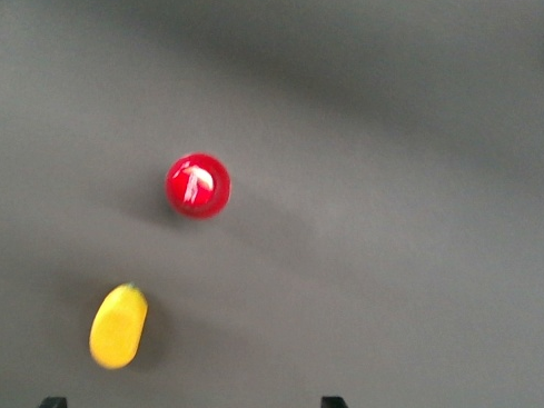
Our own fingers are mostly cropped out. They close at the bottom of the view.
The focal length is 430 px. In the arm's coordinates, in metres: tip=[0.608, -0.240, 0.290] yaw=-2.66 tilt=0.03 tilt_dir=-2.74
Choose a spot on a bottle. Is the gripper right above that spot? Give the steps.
Bottle: pixel (198, 187)
Spot straight below the gripper: (200, 272)
Offset right in the image: about 0.002 m
Offset up in the image: about 0.084 m
Image right, in the arm's axes = (cos(yaw), sin(yaw)) = (cos(-2.66), sin(-2.66)) = (-0.886, -0.463)
Image up, in the arm's axes = (-sin(yaw), cos(yaw)) = (0.463, -0.886)
Move = offset right * image right + offset up * image up = 0.002 * (-0.886, -0.463) + 0.084 * (0.463, -0.886) = (0.037, -0.075) m
Target = tip + move = (0.608, -0.240) + (0.037, -0.075) = (0.645, -0.315) m
Length of the move = sqrt(0.037^2 + (-0.075)^2) = 0.084 m
Lined up (within 0.02 m)? 0.084 >= 0.02, so no
